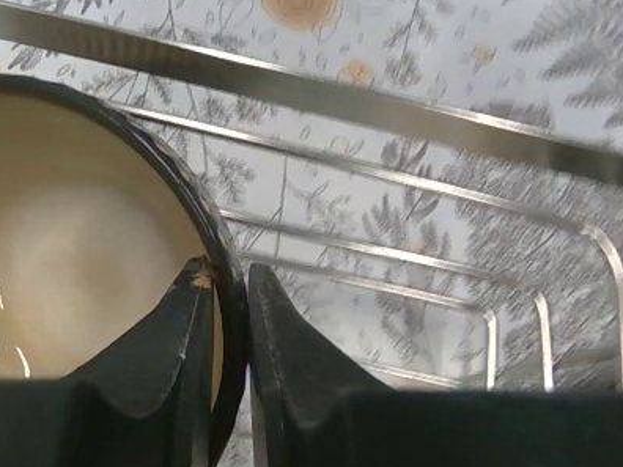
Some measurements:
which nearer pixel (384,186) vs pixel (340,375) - pixel (340,375)
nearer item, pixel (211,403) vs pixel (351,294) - pixel (211,403)
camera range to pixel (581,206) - 28.7 centimeters
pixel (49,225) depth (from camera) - 15.0 centimeters
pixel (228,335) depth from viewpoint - 12.7 centimeters
